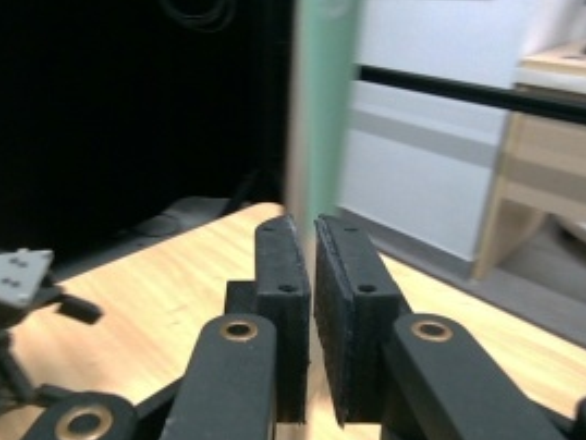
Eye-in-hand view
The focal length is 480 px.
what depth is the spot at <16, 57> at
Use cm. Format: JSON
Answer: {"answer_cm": 110.9}
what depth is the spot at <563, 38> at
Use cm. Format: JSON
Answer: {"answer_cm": 149.0}
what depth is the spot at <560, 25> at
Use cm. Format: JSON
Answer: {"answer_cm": 144.2}
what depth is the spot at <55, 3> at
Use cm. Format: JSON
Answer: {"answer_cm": 113.0}
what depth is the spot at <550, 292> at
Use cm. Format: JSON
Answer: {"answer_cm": 161.3}
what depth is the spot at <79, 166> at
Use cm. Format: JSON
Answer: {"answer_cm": 133.1}
